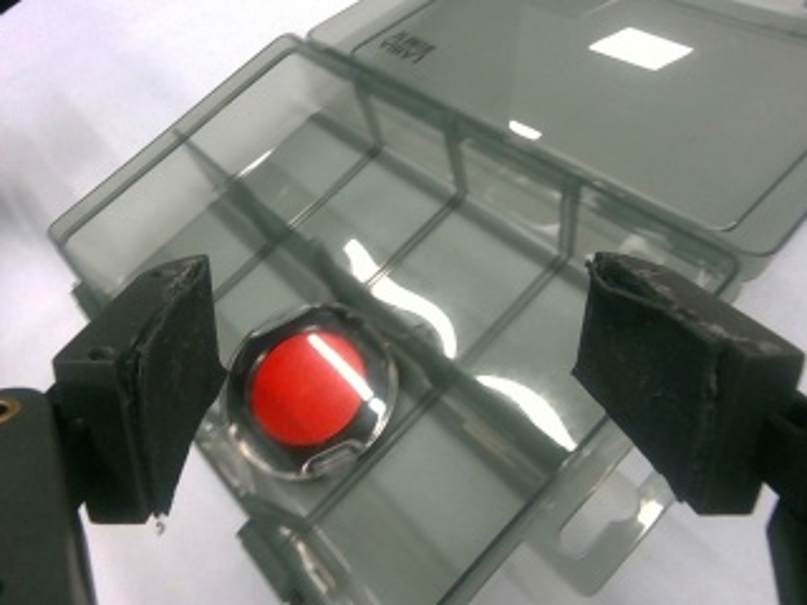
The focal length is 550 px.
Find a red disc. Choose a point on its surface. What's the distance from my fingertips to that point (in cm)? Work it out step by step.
Where the fingertips would meet: at (403, 334), depth ≈ 11.2 cm
Red disc: at (306, 399), depth ≈ 18.3 cm
Forward = object depth - fingertip depth = 18.3 - 11.2 = 7.1 cm
Right of the fingertips ≈ -2.7 cm
Down from the fingertips ≈ 2.6 cm
Straight-line distance = √(forward² + right² + down²) = √(7.1² + (-2.7)² + 2.6²) = 8.0 cm
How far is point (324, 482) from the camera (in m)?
0.176
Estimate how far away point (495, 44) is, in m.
0.256
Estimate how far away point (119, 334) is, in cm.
7.2
